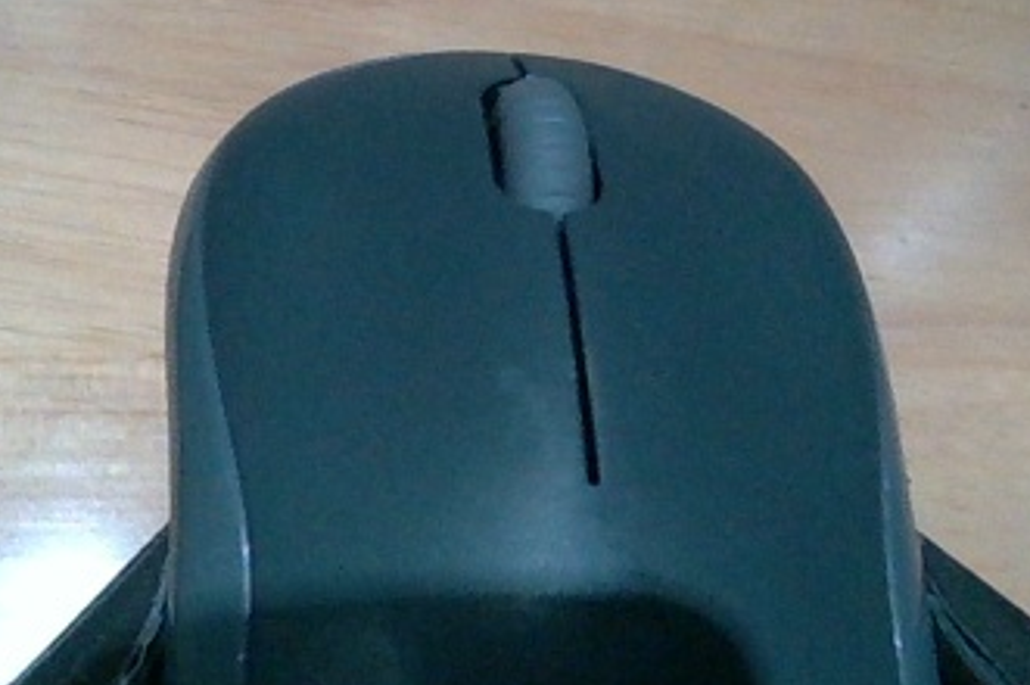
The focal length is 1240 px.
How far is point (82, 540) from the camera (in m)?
0.112
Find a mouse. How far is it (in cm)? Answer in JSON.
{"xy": [555, 683], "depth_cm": 7.3}
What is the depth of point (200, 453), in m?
0.083
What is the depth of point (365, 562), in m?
0.076
